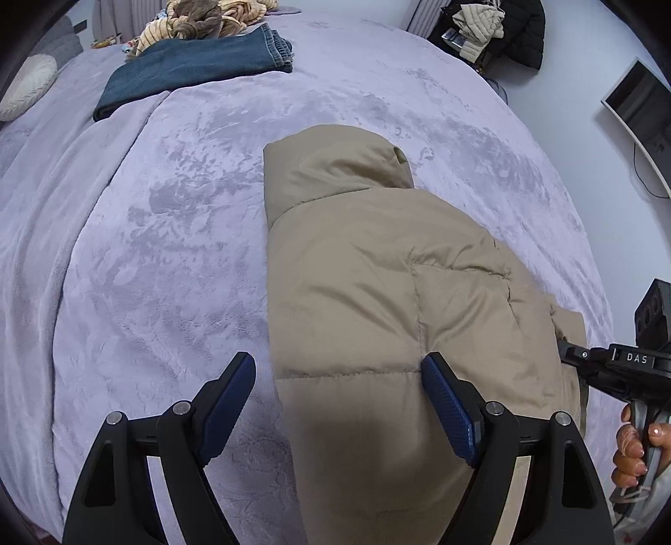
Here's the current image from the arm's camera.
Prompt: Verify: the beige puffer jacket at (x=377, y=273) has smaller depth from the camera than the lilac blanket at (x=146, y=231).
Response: Yes.

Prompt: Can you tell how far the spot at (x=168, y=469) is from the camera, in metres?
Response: About 0.04 m.

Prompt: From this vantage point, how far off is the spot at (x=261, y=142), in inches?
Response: About 11 in.

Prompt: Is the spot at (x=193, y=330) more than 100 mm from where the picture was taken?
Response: Yes.

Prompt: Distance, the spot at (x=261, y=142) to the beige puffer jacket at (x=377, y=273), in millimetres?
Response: About 260 mm.

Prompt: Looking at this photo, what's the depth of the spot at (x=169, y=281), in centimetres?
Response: About 20 cm.

